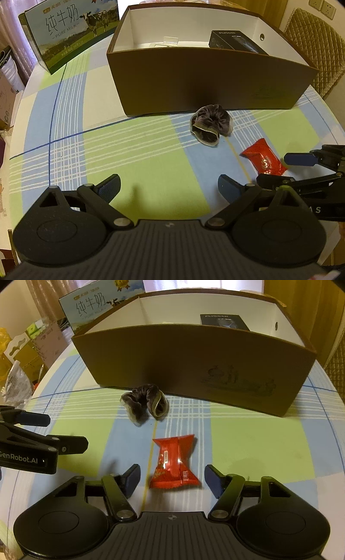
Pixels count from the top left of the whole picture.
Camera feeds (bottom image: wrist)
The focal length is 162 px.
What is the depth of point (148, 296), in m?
0.302
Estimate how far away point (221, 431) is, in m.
0.206
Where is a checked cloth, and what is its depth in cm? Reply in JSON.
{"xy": [248, 439], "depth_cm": 19.3}
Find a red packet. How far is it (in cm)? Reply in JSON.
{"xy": [173, 463], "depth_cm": 16.3}
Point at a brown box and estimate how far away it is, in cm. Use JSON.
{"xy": [194, 366], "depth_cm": 18.5}
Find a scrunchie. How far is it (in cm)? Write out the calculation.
Position in the image: (145, 403)
Endpoints: (127, 414), (164, 395)
Apparent size = √((164 − 127)² + (414 − 395)²) = 42 px
Actual size ≈ 5.8 cm
Distance = focal length × actual size / apparent size = 162 × 5.8 / 42 = 22.4 cm
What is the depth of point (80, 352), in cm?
21.9
